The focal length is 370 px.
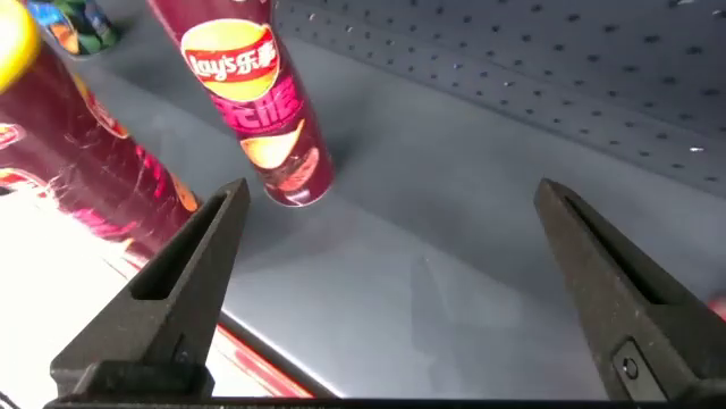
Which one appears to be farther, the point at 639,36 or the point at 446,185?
the point at 446,185

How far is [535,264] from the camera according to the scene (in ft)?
0.924

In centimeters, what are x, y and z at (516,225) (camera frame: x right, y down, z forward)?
(12.6, 1.4, 29.8)

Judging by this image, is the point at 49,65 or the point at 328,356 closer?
the point at 49,65

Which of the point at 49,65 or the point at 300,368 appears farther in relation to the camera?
the point at 300,368

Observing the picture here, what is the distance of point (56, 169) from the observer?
155 millimetres

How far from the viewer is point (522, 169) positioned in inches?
12.67

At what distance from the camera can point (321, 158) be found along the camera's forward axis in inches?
11.44

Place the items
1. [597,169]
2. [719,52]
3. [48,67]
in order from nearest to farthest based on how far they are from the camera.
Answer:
[48,67] < [719,52] < [597,169]

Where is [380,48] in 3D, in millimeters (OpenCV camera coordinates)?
(22, -160, 373)

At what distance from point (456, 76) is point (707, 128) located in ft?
0.624

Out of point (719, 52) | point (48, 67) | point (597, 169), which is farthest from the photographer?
point (597, 169)

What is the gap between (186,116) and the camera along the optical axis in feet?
1.298

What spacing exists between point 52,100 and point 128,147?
0.043 m

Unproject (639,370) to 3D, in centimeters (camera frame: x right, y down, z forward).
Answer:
(5.6, 3.2, 7.4)

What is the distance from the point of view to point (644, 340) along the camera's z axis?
7.2 cm

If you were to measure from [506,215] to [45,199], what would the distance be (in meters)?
0.292

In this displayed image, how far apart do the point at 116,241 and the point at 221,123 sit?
0.682ft

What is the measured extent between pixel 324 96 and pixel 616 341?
0.349 meters

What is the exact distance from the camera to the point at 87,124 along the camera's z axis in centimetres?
15.8

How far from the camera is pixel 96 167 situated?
168mm

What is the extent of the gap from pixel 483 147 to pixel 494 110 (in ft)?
0.149

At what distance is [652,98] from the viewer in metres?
0.268
